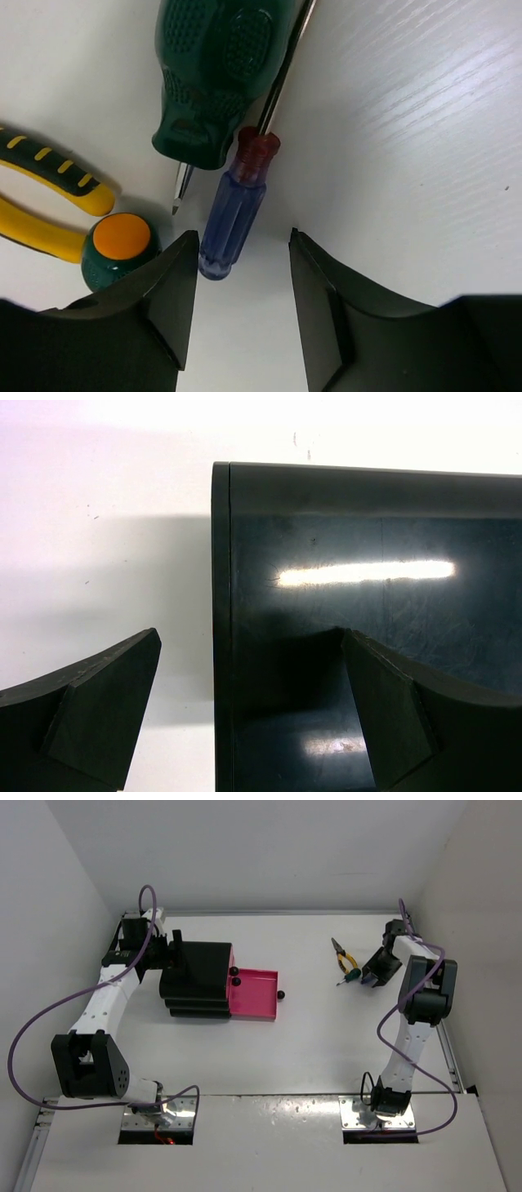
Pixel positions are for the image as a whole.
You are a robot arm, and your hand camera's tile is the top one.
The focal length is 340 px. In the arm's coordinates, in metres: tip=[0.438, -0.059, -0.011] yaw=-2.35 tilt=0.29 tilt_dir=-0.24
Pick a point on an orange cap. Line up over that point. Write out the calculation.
Orange cap: at (120, 240)
Going straight down, the gripper lands at: (243, 237)
Error right in the image ≈ -0.046 m
Error up in the image ≈ 0.008 m
Image right, in the arm's axes = (cos(yaw), sin(yaw)) = (cos(-2.35), sin(-2.35)) = (-0.703, -0.711)
Image up, in the arm's axes = (-sin(yaw), cos(yaw)) = (0.711, -0.703)
Move = error right * image right + error up * image up = -0.046 * (-0.703, -0.711) + 0.008 * (0.711, -0.703) = (0.038, 0.027) m
Target = tip + move = (0.438, -0.059) + (0.038, 0.027) = (0.476, -0.032) m
Length of the move = sqrt(0.038^2 + 0.027^2) = 0.047 m
Lined up already (within 0.02 m)? 0.047 >= 0.02, so no
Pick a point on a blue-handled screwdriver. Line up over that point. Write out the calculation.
Blue-handled screwdriver: at (230, 217)
Going straight down, the gripper lands at: (243, 237)
Error right in the image ≈ -0.003 m
Error up in the image ≈ 0.018 m
Image right, in the arm's axes = (cos(yaw), sin(yaw)) = (cos(-2.35), sin(-2.35)) = (-0.703, -0.711)
Image up, in the arm's axes = (-sin(yaw), cos(yaw)) = (0.711, -0.703)
Move = error right * image right + error up * image up = -0.003 * (-0.703, -0.711) + 0.018 * (0.711, -0.703) = (0.015, -0.011) m
Target = tip + move = (0.438, -0.059) + (0.015, -0.011) = (0.453, -0.070) m
Length of the move = sqrt(0.015^2 + (-0.011)^2) = 0.019 m
Lined up already (within 0.02 m)? 0.019 < 0.02, so yes
